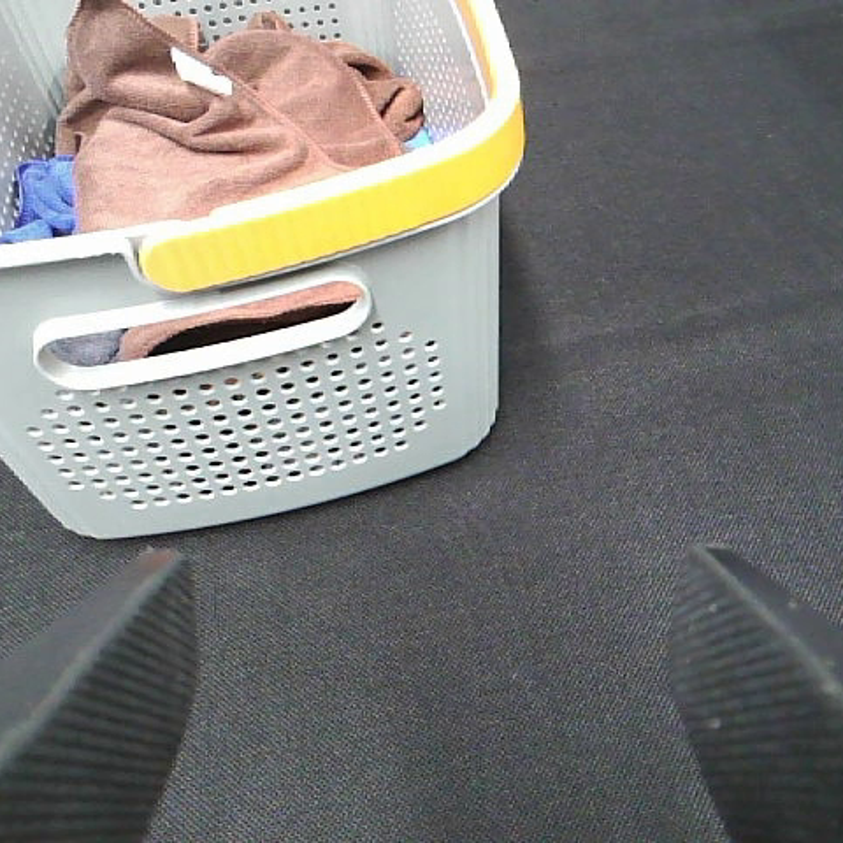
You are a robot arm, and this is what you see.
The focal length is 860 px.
I want to point straight at the crumpled reddish-brown towel at <225, 123>. In my camera view, up or down?
Answer: up
What is the projected distance from the fingertips to the crumpled reddish-brown towel at <225, 123> along the approach direction? Give it in inches.
Answer: 16
What lateral correction lines the TCP up with the crumpled reddish-brown towel at <225, 123>? Give it in inches. Count right as positive.
Answer: -4
